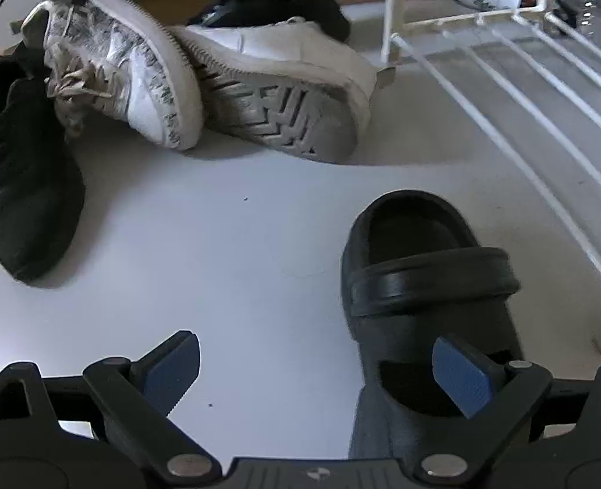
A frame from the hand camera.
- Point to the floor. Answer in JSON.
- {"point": [208, 250]}
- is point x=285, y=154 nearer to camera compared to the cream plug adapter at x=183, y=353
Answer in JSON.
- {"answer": null}
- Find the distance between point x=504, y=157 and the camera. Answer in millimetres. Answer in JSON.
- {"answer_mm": 386}
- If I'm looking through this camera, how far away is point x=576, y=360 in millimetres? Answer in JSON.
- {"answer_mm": 262}
